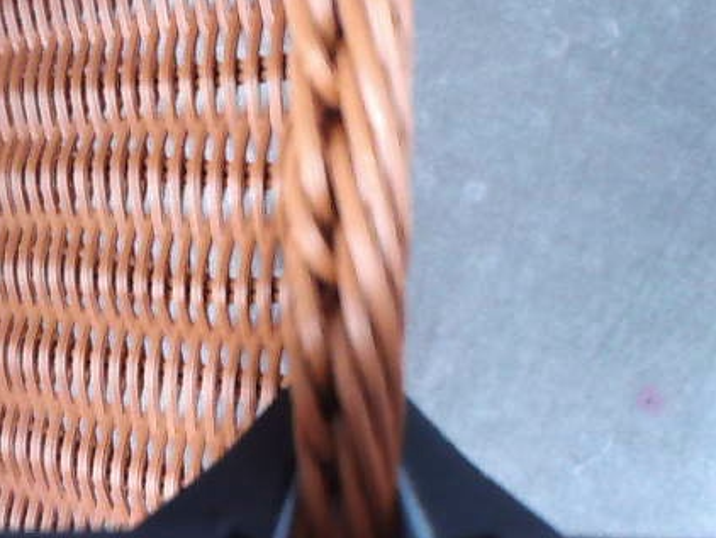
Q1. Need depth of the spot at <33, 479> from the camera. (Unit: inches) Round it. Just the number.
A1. 8

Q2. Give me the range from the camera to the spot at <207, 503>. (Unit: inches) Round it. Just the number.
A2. 3

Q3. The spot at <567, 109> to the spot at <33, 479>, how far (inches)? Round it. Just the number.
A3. 11

